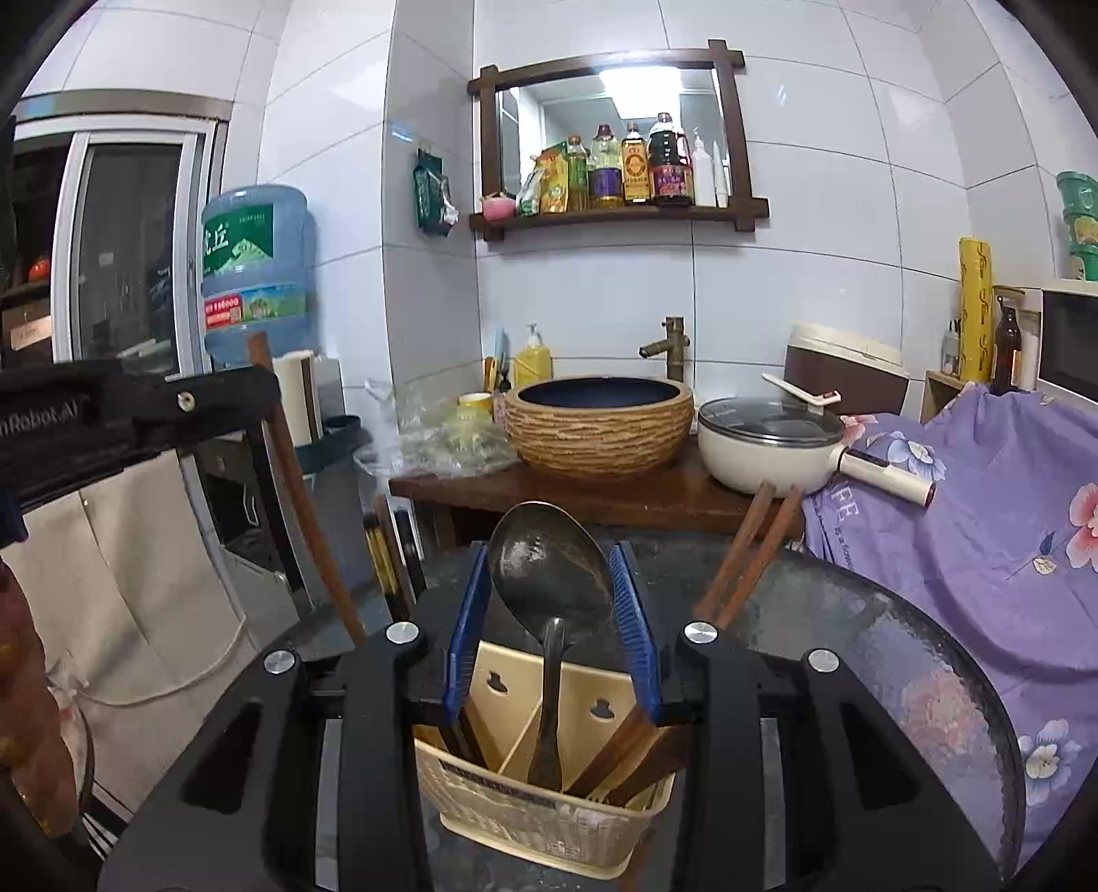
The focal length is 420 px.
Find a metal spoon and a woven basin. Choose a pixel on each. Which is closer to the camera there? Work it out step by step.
Metal spoon: at (550, 574), depth ≈ 11.7 cm
Woven basin: at (585, 429), depth ≈ 70.5 cm
Compare the depths: 11.7 < 70.5
Closer: metal spoon
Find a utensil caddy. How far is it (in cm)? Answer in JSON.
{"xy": [455, 781], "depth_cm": 14.4}
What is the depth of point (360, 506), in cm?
98.5
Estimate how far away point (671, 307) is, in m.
1.001
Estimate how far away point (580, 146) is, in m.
0.870
